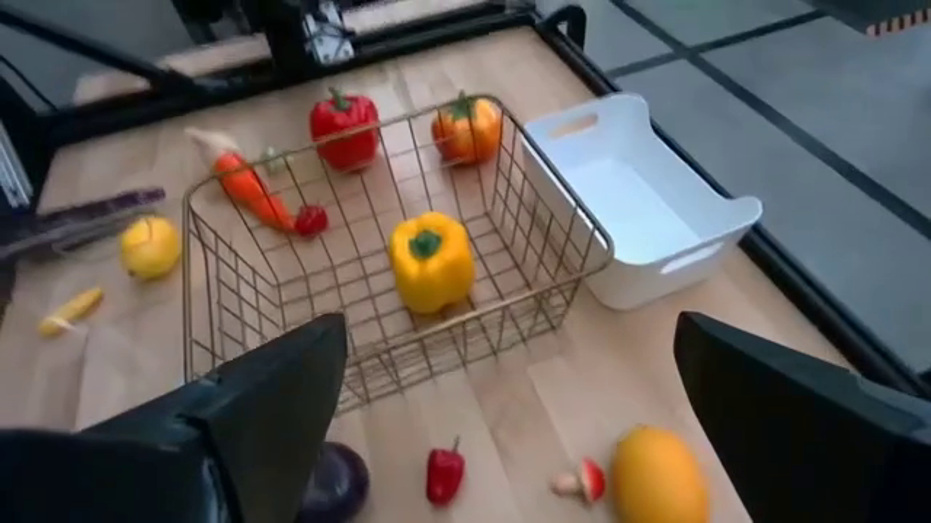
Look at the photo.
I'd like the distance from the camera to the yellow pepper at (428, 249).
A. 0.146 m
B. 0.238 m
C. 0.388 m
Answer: C
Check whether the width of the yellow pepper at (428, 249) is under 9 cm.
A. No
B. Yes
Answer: B
